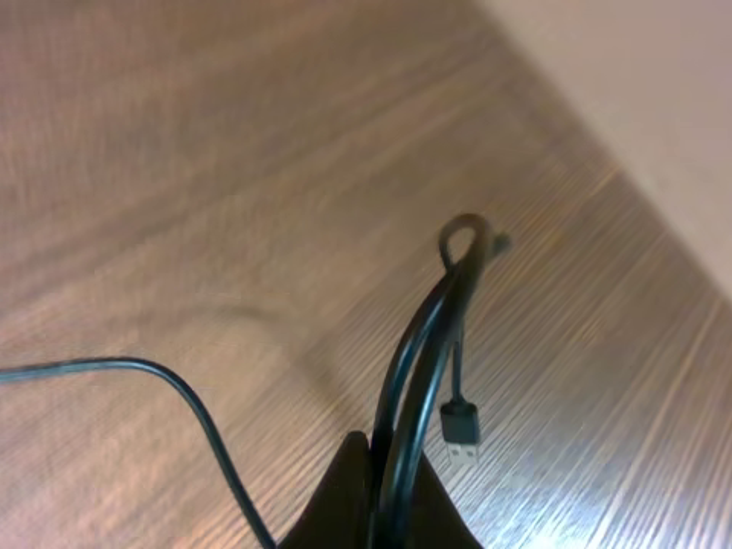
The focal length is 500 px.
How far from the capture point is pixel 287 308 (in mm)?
234

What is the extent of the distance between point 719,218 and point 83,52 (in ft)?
1.34

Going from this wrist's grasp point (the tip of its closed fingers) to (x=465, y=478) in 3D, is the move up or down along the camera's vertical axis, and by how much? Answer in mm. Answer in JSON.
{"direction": "down", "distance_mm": 65}

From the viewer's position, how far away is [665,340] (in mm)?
322

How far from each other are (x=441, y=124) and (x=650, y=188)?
177 millimetres

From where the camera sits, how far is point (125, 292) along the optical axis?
211 millimetres

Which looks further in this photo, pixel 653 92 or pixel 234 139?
pixel 653 92

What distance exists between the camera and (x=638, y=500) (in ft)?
0.90

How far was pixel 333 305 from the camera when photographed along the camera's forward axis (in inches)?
9.58

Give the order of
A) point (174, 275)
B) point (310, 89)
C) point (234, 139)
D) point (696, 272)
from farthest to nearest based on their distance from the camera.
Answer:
point (696, 272) > point (310, 89) > point (234, 139) > point (174, 275)

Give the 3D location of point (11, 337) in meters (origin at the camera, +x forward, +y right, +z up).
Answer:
(0.192, -0.135, -0.024)

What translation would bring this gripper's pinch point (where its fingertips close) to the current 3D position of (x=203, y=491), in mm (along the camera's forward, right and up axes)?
(103, -68, -52)

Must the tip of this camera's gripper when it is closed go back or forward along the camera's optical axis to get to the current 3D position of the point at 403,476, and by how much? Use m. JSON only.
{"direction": "back", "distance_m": 0.024}

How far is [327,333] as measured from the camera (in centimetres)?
23.8

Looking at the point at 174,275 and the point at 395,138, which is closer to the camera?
the point at 174,275

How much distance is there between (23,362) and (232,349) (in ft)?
0.25

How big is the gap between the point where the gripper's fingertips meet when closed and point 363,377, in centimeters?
14.4

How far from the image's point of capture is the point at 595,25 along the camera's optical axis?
1.111 ft

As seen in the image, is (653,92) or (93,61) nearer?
(93,61)

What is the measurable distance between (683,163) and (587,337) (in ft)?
0.51

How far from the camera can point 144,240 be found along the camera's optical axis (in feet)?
0.72

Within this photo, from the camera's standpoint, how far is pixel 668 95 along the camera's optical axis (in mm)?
328

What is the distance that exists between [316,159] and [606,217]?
0.682 ft

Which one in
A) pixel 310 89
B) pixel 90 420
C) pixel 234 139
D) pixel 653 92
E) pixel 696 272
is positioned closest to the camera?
pixel 90 420

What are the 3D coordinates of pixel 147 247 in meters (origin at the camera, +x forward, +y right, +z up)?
(0.220, -0.096, 0.012)

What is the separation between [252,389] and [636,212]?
0.30 metres

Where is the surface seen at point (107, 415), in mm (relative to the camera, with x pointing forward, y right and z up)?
(195, -100, -55)
